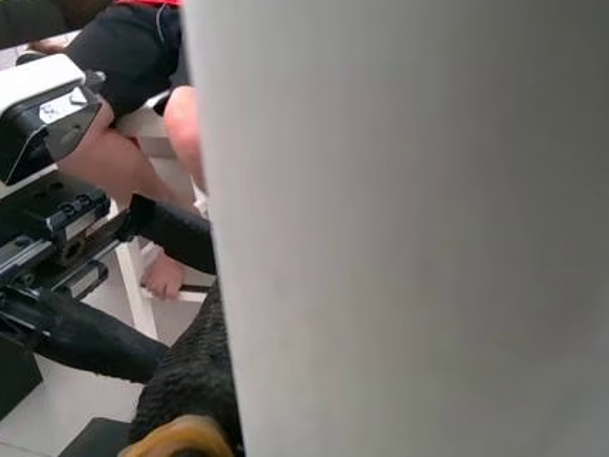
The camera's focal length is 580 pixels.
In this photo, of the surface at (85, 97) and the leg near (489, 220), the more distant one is the surface at (85, 97).
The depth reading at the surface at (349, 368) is 6.1 centimeters.
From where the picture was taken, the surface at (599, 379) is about 6.3 centimeters away.
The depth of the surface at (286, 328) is 6.4 centimeters.
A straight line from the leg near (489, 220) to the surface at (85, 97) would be 22.3 centimeters long.
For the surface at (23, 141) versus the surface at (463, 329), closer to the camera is the surface at (463, 329).
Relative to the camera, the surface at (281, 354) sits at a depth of 6.4 centimeters.
